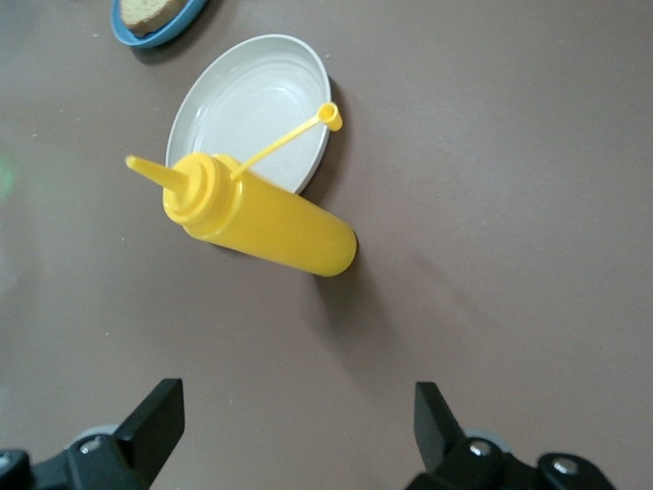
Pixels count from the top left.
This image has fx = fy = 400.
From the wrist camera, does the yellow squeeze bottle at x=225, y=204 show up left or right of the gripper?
left
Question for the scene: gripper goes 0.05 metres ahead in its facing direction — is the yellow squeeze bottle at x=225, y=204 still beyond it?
no
